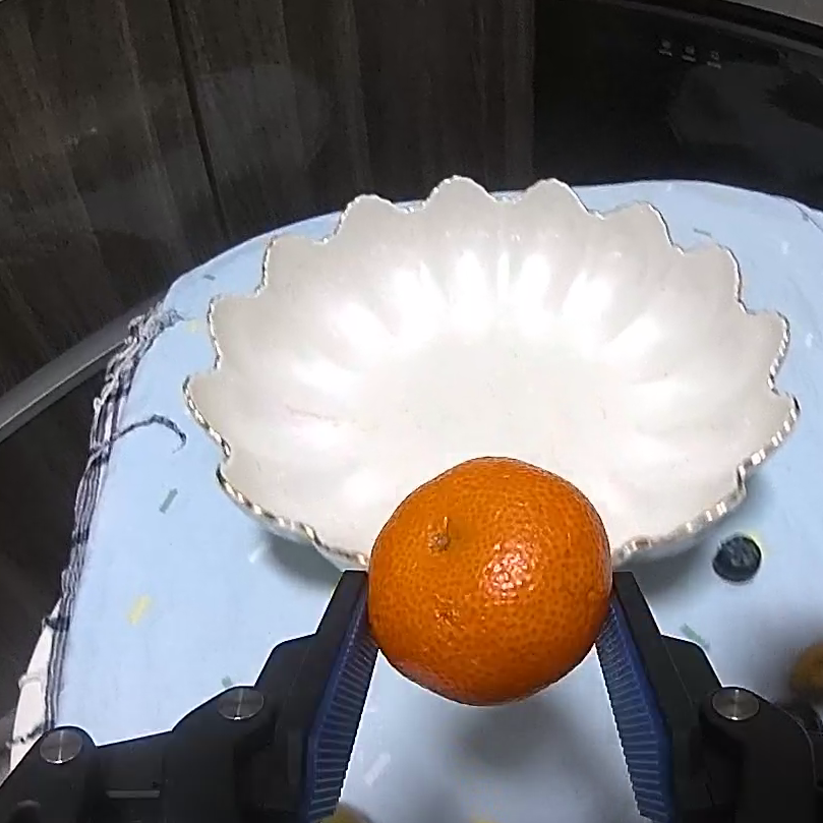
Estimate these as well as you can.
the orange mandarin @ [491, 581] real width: 4.3 centimeters
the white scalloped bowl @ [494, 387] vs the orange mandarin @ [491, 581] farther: the white scalloped bowl
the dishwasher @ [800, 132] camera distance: 49.7 centimeters
